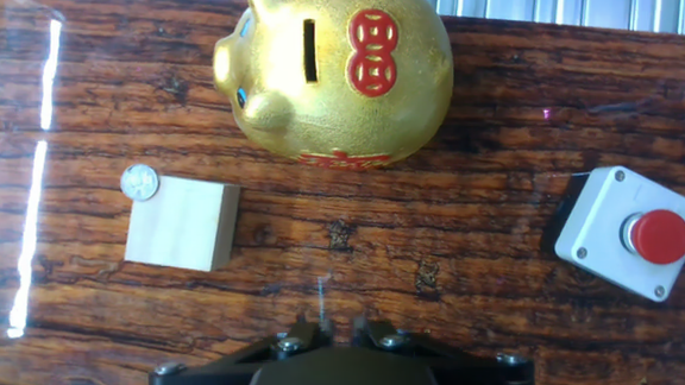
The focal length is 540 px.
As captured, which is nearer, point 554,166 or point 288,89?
point 288,89

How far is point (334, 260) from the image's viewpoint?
428 millimetres

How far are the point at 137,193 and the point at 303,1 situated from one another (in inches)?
6.75

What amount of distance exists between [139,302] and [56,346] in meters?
0.07

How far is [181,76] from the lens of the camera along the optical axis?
1.410 ft

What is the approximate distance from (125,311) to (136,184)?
11.9 cm

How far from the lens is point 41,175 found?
0.43m

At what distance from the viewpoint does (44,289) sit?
0.43m

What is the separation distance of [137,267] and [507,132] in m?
0.31

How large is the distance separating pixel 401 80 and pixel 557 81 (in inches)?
7.08

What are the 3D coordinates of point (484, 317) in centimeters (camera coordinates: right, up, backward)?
(11.2, -9.9, -42.5)

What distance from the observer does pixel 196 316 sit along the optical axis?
42.9 cm

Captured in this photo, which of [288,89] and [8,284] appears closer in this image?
[288,89]

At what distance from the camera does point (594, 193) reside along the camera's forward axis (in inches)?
14.47

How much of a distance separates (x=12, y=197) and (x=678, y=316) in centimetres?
53.4

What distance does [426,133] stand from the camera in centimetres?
34.0

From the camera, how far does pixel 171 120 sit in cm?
43.0

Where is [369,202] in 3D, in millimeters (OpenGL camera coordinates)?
(21, -8, -428)

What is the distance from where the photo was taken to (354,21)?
306 mm

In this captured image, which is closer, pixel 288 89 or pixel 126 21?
pixel 288 89

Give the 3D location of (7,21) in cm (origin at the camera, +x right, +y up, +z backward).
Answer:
(-26.7, 13.6, -43.1)
